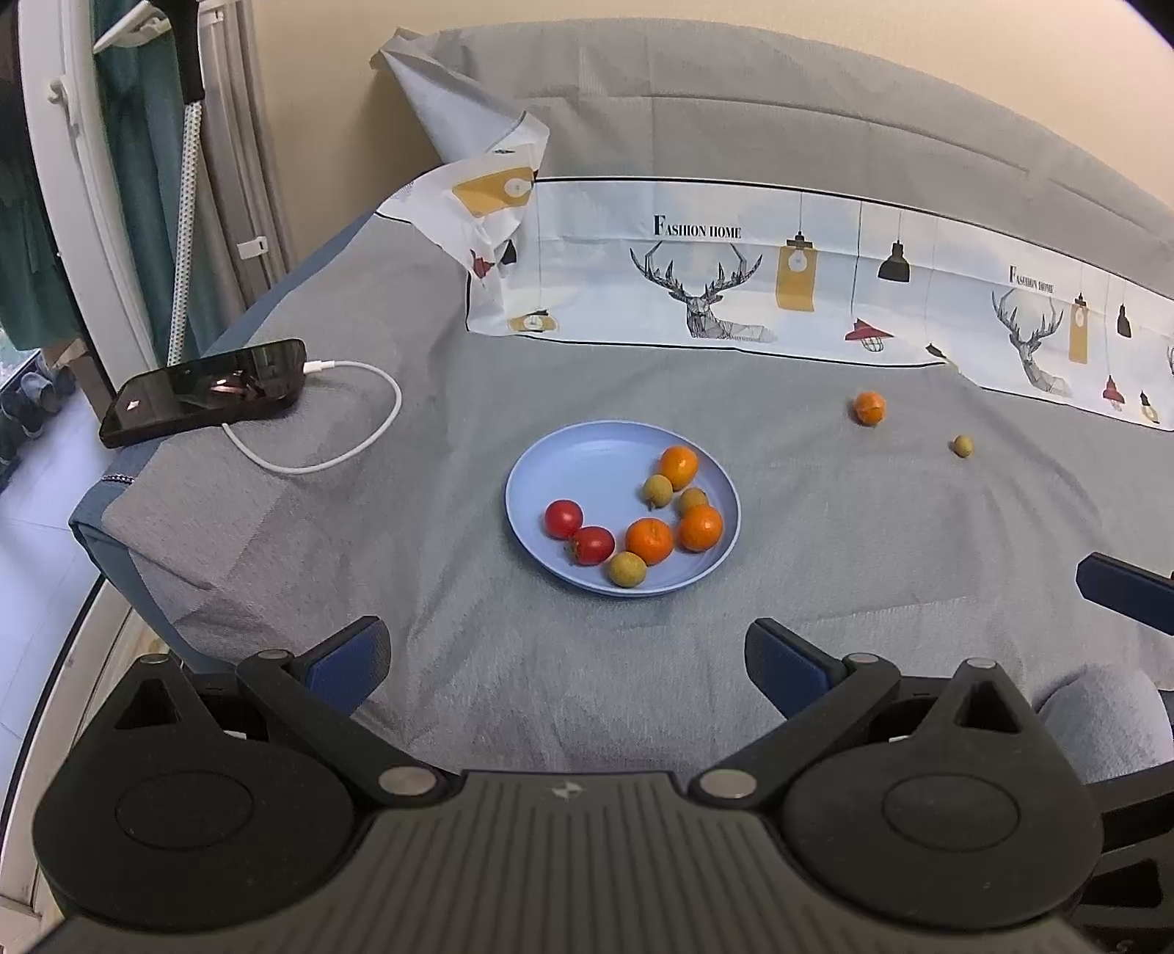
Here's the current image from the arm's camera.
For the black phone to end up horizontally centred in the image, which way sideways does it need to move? right
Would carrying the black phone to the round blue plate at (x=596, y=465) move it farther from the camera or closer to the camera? farther
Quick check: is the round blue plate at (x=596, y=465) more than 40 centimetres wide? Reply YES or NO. NO
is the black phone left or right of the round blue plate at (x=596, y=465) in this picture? left
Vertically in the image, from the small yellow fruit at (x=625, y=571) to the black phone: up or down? up
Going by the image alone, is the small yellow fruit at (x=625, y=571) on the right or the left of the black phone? right
